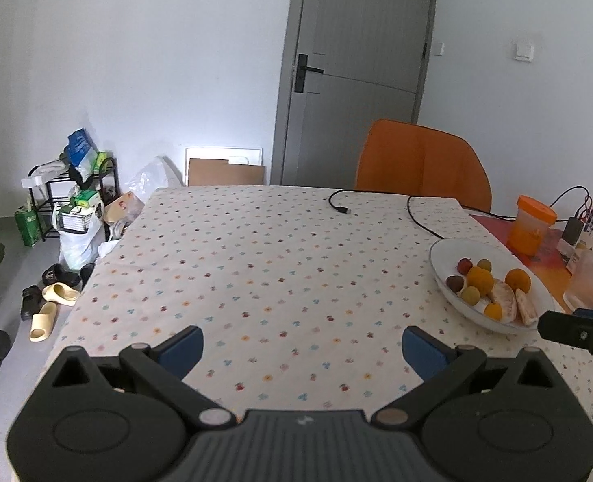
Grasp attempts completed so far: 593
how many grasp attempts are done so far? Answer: 593 grasp attempts have been completed so far.
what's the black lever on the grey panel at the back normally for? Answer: opening the door
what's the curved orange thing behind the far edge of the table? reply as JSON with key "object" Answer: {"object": "chair"}
Could you estimate how far pixel [481, 171] is from the camera, in centimetres? Just the number. Answer: 82.2
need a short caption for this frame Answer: Gripper over a spotted tabletop
